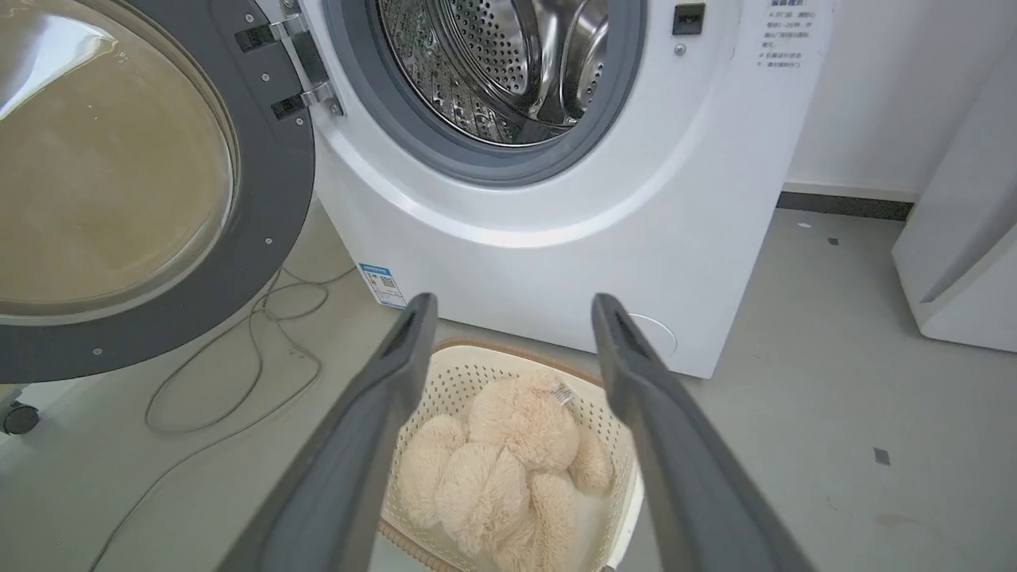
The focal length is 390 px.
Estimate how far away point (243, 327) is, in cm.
86.0
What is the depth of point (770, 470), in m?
0.492
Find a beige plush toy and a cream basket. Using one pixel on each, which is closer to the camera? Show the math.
Beige plush toy: at (485, 483), depth ≈ 41.3 cm
Cream basket: at (471, 362), depth ≈ 53.3 cm
Compare the depths: 41.3 < 53.3
Answer: beige plush toy
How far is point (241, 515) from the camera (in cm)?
54.8
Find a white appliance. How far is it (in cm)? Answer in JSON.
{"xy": [545, 160], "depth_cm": 43.4}
